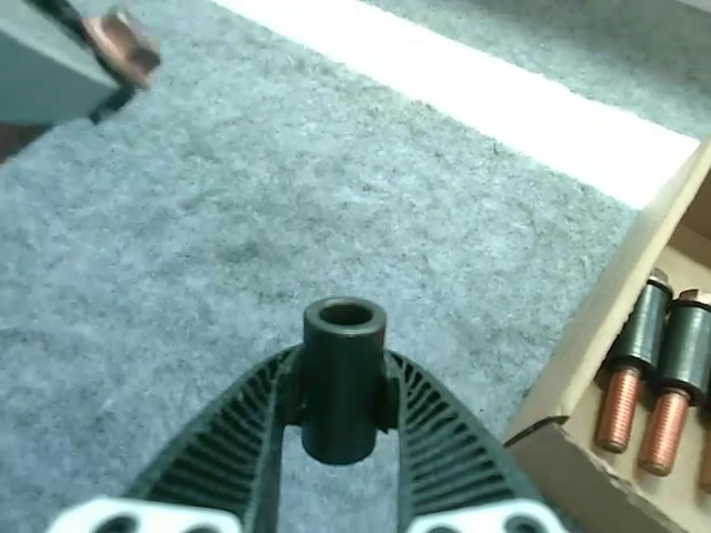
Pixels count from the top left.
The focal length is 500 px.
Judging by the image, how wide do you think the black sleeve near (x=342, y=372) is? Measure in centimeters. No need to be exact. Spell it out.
two centimetres

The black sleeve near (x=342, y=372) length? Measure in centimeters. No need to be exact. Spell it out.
four centimetres

